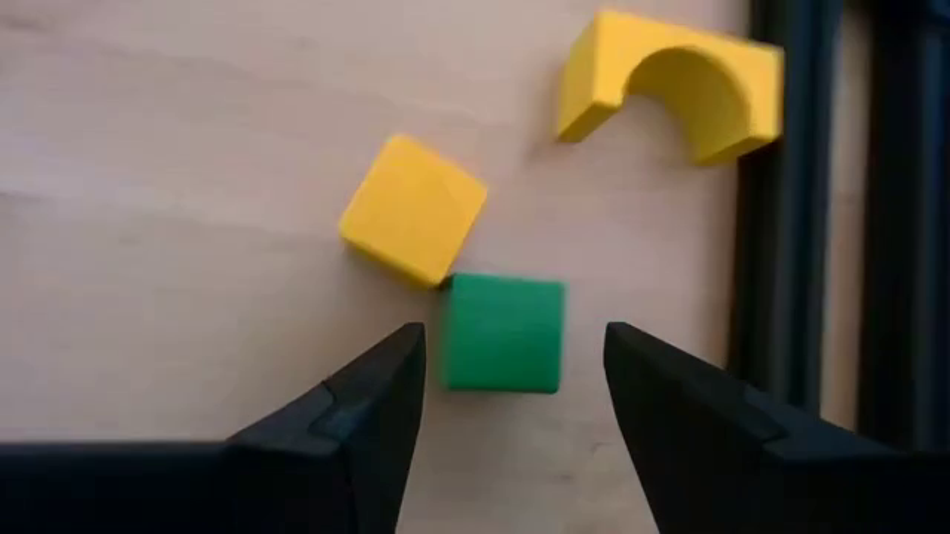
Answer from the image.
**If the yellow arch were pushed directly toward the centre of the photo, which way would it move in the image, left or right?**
Left.

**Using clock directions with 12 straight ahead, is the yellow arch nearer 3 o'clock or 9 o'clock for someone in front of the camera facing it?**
9 o'clock.

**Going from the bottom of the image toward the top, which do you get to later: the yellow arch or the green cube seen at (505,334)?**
The yellow arch.

